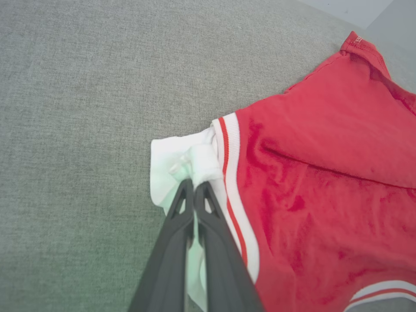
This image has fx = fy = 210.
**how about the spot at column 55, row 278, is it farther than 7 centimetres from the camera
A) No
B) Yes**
B

